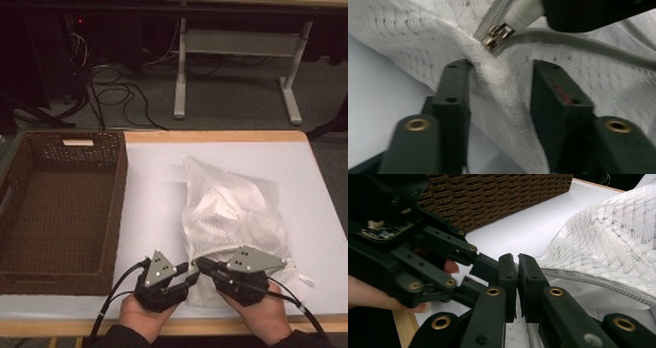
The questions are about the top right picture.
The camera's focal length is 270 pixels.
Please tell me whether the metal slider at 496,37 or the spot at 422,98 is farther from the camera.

The spot at 422,98, it's more distant.

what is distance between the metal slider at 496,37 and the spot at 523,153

They're about 4.5 cm apart.

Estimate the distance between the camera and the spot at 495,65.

I'd say 10.2 cm.

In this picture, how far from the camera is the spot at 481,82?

Close to 10.1 cm.

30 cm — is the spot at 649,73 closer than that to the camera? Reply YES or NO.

YES.

